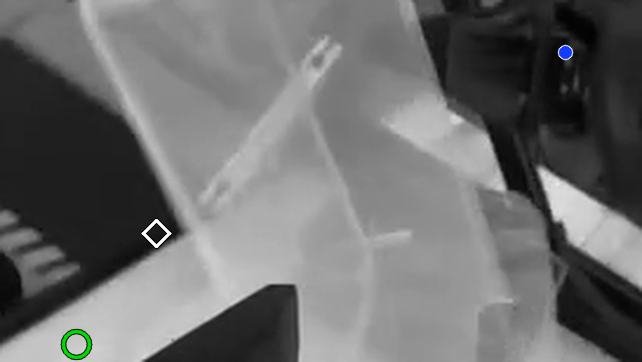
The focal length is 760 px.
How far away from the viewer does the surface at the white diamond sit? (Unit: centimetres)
52.1 cm.
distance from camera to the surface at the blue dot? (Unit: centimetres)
26.1 cm.
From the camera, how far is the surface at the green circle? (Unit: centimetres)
43.8 cm.
